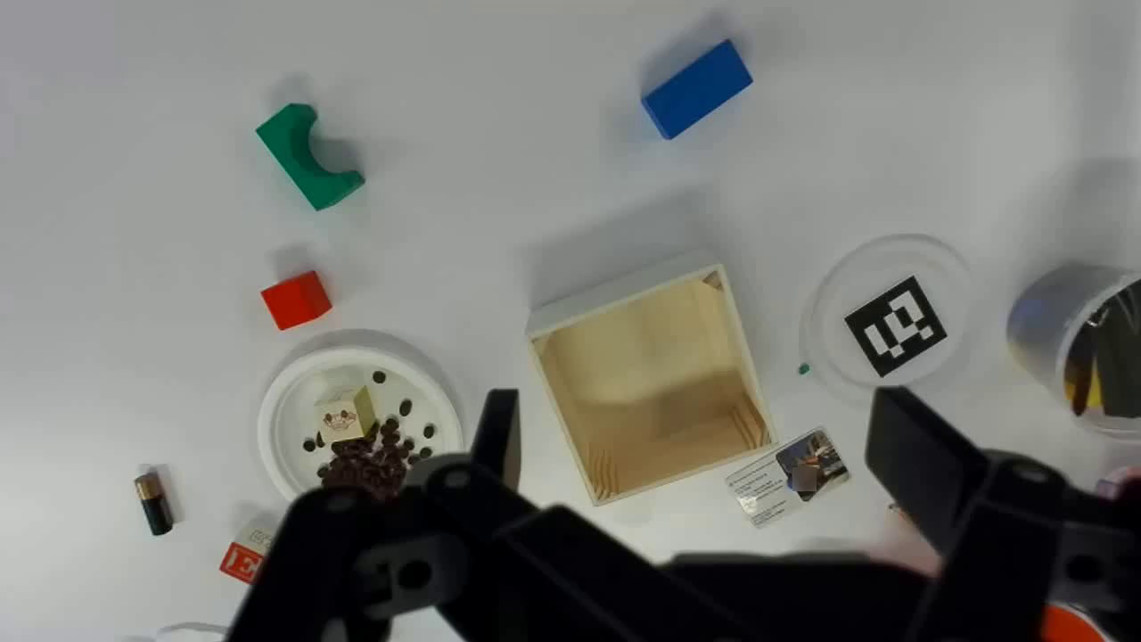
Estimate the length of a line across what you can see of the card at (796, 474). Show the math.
Real size: about 8.4 cm
Endpoints: (741, 504), (838, 452)
Apparent size = sqrt((838 - 741)^2 + (504 - 452)^2) = 110 px
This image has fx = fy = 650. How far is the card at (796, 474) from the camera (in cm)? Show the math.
Distance = focal length * real size / apparent size = 650 * 8.4 / 110 = 49.6 cm
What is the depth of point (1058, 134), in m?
0.433
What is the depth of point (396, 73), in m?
0.424
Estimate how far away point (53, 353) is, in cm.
48.4
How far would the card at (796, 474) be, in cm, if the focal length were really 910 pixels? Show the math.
Distance = focal length * real size / apparent size = 910 * 8.4 / 110 = 69.5 cm
